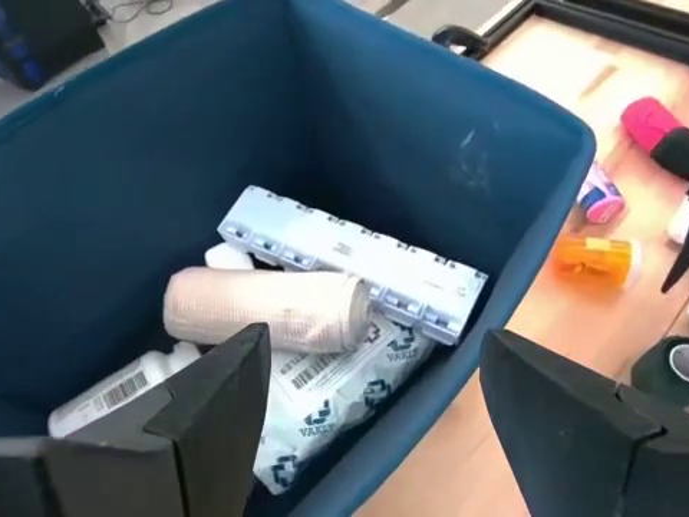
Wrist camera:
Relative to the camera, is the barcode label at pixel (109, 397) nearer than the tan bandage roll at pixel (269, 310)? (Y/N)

N.

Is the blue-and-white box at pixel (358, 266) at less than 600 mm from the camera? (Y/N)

Y.

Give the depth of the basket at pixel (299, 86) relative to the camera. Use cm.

Around 40.0 cm.

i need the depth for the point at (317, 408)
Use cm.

33.5 cm from the camera.

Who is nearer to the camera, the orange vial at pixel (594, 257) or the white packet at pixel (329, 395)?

Should be the white packet.

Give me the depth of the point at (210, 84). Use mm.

About 359 mm.

